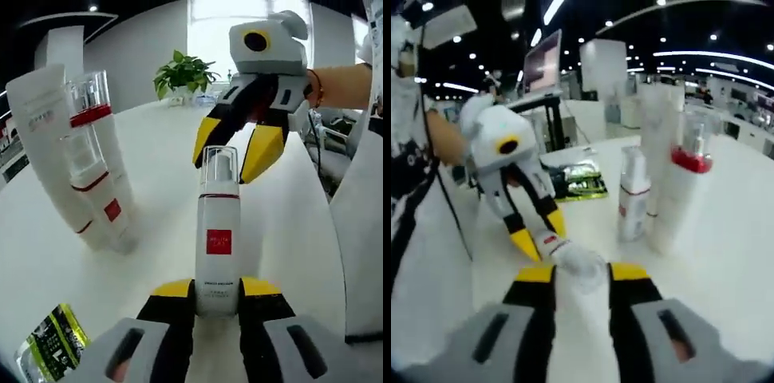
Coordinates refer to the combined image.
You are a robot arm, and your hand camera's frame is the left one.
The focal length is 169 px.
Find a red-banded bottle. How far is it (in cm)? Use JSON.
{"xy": [94, 116], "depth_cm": 10.7}
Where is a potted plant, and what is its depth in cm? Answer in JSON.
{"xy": [184, 75], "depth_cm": 78.2}
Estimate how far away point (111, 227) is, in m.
0.12
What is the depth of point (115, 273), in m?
0.13
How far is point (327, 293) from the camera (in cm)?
10.8
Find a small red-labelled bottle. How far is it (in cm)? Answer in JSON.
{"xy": [111, 214], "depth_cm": 11.7}
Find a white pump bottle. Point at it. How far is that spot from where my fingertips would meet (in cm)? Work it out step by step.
Where the fingertips would meet: at (208, 266), depth ≈ 12.4 cm
White pump bottle: at (218, 231), depth ≈ 10.6 cm
Ahead = object depth − fingertip depth = 10.6 − 12.4 = -1.8 cm
Right of the fingertips ≈ 0.7 cm
Down from the fingertips ≈ -3.1 cm
Total distance = √(ahead² + right² + down²) = √((-1.8)² + 0.7² + (-3.1)²) = 3.7 cm
